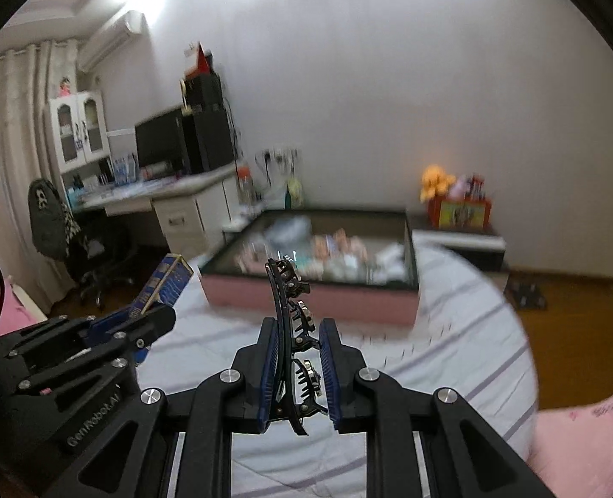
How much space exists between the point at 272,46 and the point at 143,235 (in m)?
1.99

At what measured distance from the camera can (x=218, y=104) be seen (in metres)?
1.27

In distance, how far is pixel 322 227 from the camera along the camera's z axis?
19.49 inches

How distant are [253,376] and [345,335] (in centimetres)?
21.9

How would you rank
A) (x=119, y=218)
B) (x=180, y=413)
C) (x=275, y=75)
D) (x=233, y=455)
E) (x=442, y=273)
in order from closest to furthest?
(x=180, y=413)
(x=233, y=455)
(x=442, y=273)
(x=275, y=75)
(x=119, y=218)

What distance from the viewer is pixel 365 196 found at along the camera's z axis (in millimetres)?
1447

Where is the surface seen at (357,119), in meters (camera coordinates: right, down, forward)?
(0.275, -0.692, 1.258)

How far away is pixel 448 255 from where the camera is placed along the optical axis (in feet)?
1.31

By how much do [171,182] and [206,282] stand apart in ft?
3.97

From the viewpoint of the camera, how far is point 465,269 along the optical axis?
35.6 cm

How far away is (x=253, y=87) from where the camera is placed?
1.30m

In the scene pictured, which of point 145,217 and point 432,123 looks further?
point 145,217

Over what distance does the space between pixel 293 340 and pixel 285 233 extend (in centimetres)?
34.9

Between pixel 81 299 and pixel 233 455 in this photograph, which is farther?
pixel 81 299

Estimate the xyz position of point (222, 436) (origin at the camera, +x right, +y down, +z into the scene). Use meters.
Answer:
(-0.020, 0.046, 0.050)

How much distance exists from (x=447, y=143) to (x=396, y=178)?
363 millimetres

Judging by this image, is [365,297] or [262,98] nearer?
[365,297]

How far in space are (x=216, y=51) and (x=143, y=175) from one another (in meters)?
1.11

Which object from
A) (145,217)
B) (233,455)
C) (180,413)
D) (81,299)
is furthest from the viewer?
(145,217)

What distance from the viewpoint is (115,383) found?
6.4 centimetres

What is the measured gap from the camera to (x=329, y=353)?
8.9cm

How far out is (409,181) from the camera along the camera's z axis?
1.33 m

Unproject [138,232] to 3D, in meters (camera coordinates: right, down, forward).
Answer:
(-1.632, -0.182, 2.167)
